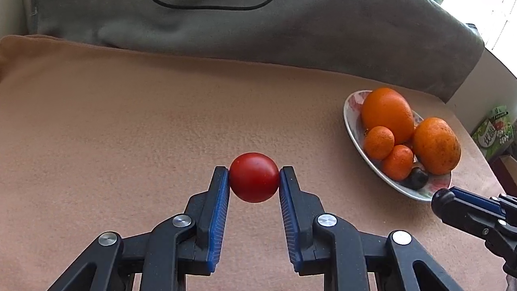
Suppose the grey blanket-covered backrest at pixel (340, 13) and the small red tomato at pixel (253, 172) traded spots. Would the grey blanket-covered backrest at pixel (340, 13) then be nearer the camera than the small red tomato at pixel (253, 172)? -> yes
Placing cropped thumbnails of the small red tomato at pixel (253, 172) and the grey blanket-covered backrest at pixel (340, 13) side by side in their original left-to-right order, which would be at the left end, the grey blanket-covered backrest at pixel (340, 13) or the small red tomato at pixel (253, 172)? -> the small red tomato
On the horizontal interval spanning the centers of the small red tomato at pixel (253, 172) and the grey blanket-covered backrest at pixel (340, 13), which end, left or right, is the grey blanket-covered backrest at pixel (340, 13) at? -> right
